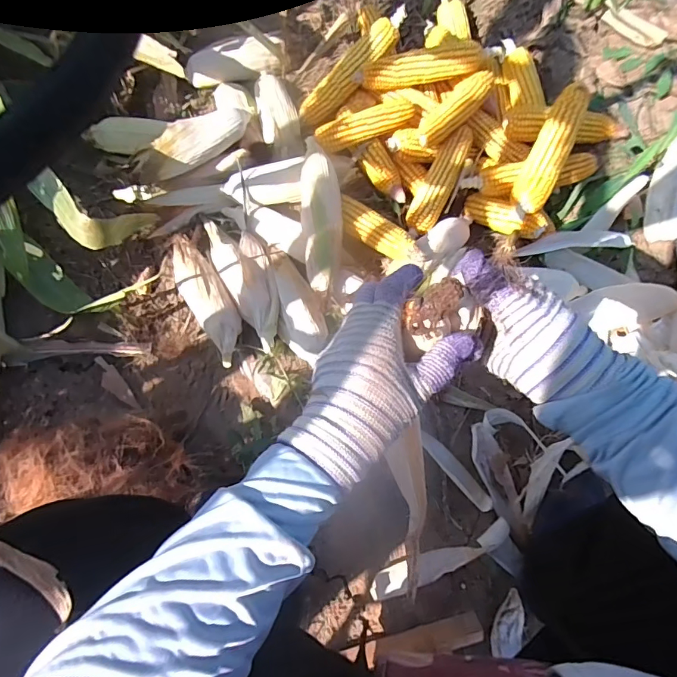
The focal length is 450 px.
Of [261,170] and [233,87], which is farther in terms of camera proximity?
[233,87]

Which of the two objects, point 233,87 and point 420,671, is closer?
point 420,671

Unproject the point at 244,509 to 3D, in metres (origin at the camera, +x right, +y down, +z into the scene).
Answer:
(-0.052, 0.093, 0.243)

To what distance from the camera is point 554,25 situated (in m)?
0.761

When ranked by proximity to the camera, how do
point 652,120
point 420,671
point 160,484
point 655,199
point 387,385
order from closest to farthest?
1. point 387,385
2. point 420,671
3. point 160,484
4. point 655,199
5. point 652,120

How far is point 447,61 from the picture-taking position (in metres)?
0.715

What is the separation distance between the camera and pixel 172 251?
0.751 meters

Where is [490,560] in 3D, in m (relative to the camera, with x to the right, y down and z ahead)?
(0.208, 0.304, 0.609)

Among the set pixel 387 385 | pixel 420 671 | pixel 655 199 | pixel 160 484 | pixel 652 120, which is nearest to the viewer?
pixel 387 385

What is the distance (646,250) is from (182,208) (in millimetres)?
727

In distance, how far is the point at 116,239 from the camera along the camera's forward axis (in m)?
0.581

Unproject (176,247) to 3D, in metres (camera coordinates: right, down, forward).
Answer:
(-0.269, -0.151, 0.740)

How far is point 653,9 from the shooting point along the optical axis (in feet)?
2.652

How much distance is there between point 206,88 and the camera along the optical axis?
824 millimetres

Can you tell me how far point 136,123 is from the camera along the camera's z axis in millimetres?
778

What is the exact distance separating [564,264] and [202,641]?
2.305 ft

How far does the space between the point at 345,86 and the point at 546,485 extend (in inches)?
27.51

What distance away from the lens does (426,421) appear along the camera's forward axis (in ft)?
2.180

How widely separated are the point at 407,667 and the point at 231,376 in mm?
479

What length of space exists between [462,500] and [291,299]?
0.391 m

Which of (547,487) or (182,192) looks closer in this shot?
(547,487)

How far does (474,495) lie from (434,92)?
0.675m

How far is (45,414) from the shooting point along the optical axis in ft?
2.118
